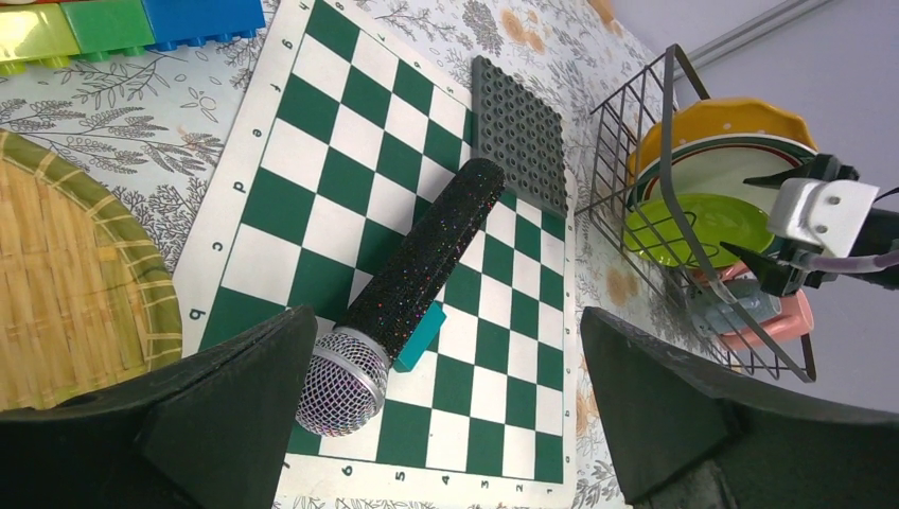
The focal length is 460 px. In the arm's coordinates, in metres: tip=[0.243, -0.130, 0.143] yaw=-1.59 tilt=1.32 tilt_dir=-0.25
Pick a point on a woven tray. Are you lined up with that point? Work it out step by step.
Woven tray: at (88, 301)
Where the gripper would land, going straight down: (279, 359)
Error right in the image ≈ -0.087 m
Error up in the image ≈ 0.013 m
Image right, in the arm's axes = (cos(yaw), sin(yaw)) = (cos(-1.59), sin(-1.59)) = (-0.019, -1.000)
Image up, in the arm's axes = (-sin(yaw), cos(yaw)) = (1.000, -0.019)
Move = error right · image right + error up · image up = -0.087 · (-0.019, -1.000) + 0.013 · (1.000, -0.019) = (0.015, 0.087) m
New position = tip + move = (0.243, -0.130) + (0.015, 0.087) = (0.258, -0.043) m
Distance to move = √(0.015² + 0.087²) = 0.088 m
Lined up (within 0.02 m)? 0.088 ≥ 0.02, so no
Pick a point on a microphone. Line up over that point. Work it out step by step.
Microphone: at (354, 352)
Where the gripper would land, going straight down: (279, 359)
Error right in the image ≈ 0.019 m
Error up in the image ≈ 0.000 m
Image right, in the arm's axes = (cos(yaw), sin(yaw)) = (cos(-1.59), sin(-1.59)) = (-0.019, -1.000)
Image up, in the arm's axes = (-sin(yaw), cos(yaw)) = (1.000, -0.019)
Move = error right · image right + error up · image up = 0.019 · (-0.019, -1.000) + 0.000 · (1.000, -0.019) = (0.000, -0.019) m
New position = tip + move = (0.243, -0.130) + (0.000, -0.019) = (0.243, -0.149) m
Distance to move = √(0.000² + (-0.019)²) = 0.019 m
Lined up before moving (within 0.02 m)? 0.019 < 0.02, so yes
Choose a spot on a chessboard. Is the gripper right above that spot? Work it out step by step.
Chessboard: at (348, 148)
Where the gripper would land, going straight down: (279, 359)
Error right in the image ≈ 0.027 m
Error up in the image ≈ 0.144 m
Image right, in the arm's axes = (cos(yaw), sin(yaw)) = (cos(-1.59), sin(-1.59)) = (-0.019, -1.000)
Image up, in the arm's axes = (-sin(yaw), cos(yaw)) = (1.000, -0.019)
Move = error right · image right + error up · image up = 0.027 · (-0.019, -1.000) + 0.144 · (1.000, -0.019) = (0.143, -0.030) m
New position = tip + move = (0.243, -0.130) + (0.143, -0.030) = (0.386, -0.160) m
Distance to move = √(0.143² + (-0.030)²) = 0.146 m
Lined up (within 0.02 m)? 0.146 ≥ 0.02, so no
